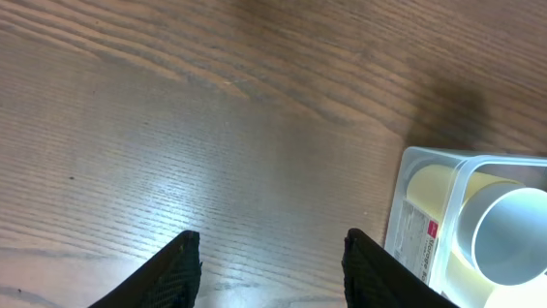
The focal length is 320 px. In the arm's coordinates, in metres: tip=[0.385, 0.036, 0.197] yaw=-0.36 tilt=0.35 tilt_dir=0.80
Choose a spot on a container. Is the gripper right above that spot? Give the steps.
Container: at (420, 244)
Spot straight below the gripper: (232, 140)
Gap right in the image: about 0.154 m
Gap up in the image: about -0.079 m
Image right, in the arm's axes = (cos(yaw), sin(yaw)) = (cos(-0.36), sin(-0.36)) = (0.936, -0.352)
Image up, in the arm's axes = (-sin(yaw), cos(yaw)) = (0.352, 0.936)
Move = gap right * image right + gap up * image up = 0.154 * (0.936, -0.352) + (-0.079) * (0.352, 0.936) = (0.116, -0.128) m
Target = tip + move = (0.385, 0.036) + (0.116, -0.128) = (0.501, -0.092) m
Length of the move = sqrt(0.116^2 + (-0.128)^2) = 0.173 m
Lined up (within 0.02 m)? 0.173 >= 0.02, so no
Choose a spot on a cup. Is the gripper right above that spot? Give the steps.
Cup: at (510, 231)
Spot straight below the gripper: (232, 140)
Gap right in the image: about 0.209 m
Gap up in the image: about -0.057 m
Image right, in the arm's axes = (cos(yaw), sin(yaw)) = (cos(-0.36), sin(-0.36)) = (0.936, -0.352)
Image up, in the arm's axes = (-sin(yaw), cos(yaw)) = (0.352, 0.936)
Move = gap right * image right + gap up * image up = 0.209 * (0.936, -0.352) + (-0.057) * (0.352, 0.936) = (0.176, -0.127) m
Target = tip + move = (0.385, 0.036) + (0.176, -0.127) = (0.561, -0.091) m
Length of the move = sqrt(0.176^2 + (-0.127)^2) = 0.217 m
Lined up (within 0.02 m)? 0.217 >= 0.02, so no
